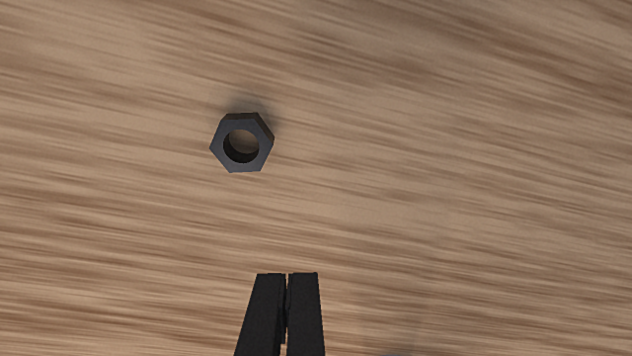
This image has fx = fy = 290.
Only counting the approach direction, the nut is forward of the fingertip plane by 0.119 m.
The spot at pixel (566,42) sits 0.255 m from the gripper's fingertips.
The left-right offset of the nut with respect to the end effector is 0.048 m left.
